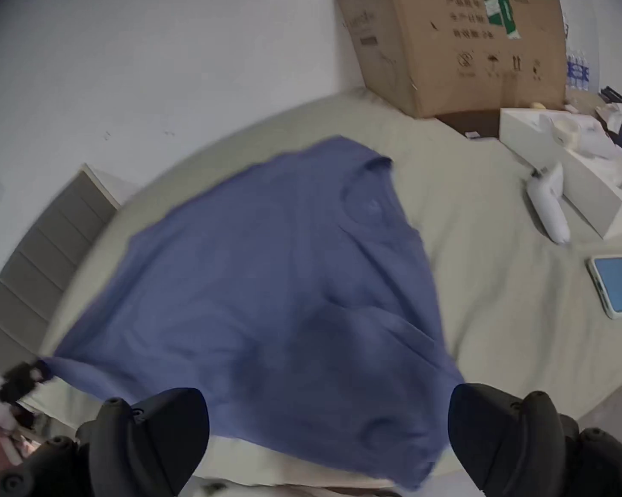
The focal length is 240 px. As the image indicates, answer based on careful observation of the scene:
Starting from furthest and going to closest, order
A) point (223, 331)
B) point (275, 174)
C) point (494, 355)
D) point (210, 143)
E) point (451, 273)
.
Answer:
point (210, 143), point (275, 174), point (223, 331), point (451, 273), point (494, 355)

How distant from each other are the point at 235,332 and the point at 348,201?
0.721 feet

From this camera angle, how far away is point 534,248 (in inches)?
7.46

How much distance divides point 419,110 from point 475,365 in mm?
558

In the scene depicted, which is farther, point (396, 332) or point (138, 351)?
point (138, 351)

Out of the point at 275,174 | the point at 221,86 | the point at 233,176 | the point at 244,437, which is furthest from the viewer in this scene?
the point at 221,86

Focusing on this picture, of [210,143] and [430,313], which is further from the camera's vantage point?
[210,143]

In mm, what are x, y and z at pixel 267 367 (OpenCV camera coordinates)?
(-42, 110, 206)

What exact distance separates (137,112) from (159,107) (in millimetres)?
131

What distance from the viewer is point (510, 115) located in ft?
0.939

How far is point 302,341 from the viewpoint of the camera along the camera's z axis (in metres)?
0.212

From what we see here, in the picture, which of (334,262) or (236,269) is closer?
(334,262)

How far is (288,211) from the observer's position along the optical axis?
0.361 metres

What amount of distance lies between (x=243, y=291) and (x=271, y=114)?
39.61 inches

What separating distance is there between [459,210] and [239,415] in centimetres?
33.0

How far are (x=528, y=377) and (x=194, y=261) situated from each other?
17.59 inches

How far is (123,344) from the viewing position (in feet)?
0.981

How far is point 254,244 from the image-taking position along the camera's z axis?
34.1cm

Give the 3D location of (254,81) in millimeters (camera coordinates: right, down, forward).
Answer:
(-254, -744, 912)

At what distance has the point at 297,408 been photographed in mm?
168

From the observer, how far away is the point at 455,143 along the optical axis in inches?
14.71

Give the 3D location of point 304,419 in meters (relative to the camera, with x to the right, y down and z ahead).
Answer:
(-0.007, 0.135, 0.161)

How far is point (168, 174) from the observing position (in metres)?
1.039
